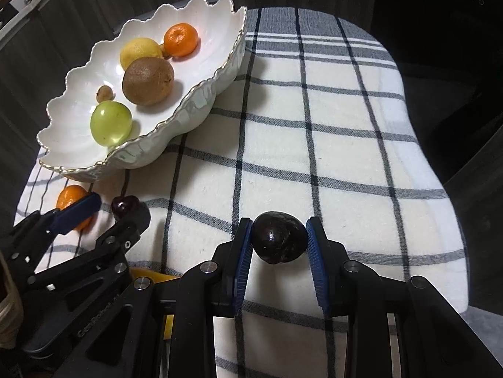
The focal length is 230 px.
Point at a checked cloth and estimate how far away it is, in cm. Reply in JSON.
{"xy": [311, 132], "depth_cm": 19.7}
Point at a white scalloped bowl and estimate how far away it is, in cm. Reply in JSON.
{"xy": [203, 74], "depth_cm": 24.2}
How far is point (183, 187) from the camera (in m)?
0.181
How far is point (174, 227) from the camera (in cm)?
16.3
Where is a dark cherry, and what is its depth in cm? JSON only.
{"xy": [278, 237], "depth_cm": 10.3}
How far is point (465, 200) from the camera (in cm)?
32.0
